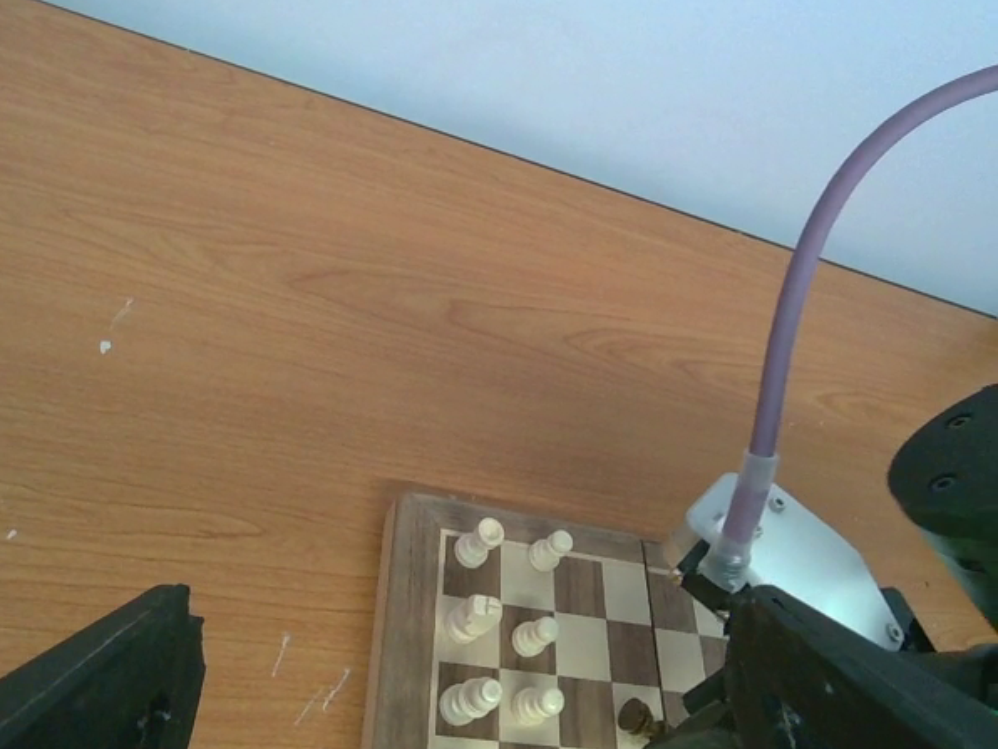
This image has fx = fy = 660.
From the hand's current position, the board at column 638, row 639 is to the right.
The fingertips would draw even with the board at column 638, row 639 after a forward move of 183 millimeters.
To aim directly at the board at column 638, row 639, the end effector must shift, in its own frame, down.
